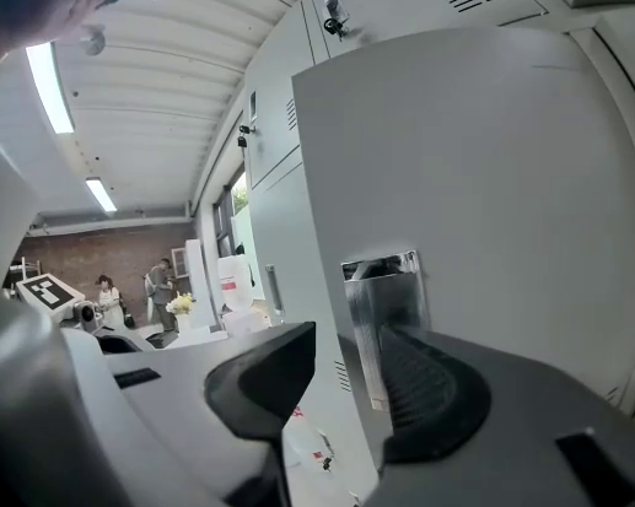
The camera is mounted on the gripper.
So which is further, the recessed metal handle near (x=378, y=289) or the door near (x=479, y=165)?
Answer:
My answer is the recessed metal handle.
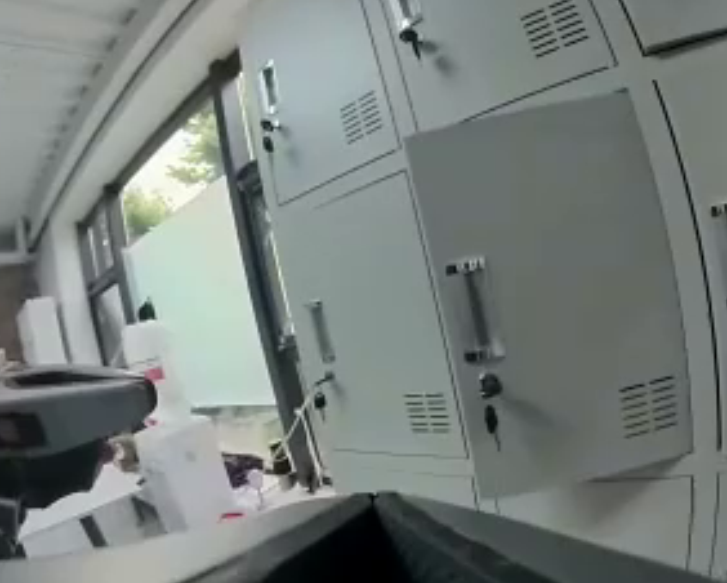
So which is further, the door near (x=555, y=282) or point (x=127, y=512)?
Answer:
My answer is point (x=127, y=512).
